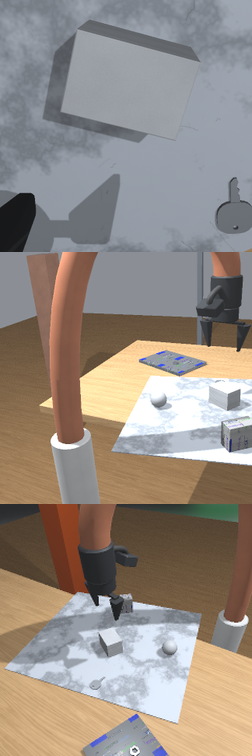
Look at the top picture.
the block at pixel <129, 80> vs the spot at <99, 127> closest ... The block at pixel <129, 80>.
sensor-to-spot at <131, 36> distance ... 0.220 m.
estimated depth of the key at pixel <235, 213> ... 0.283 m.
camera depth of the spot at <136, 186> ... 0.282 m.
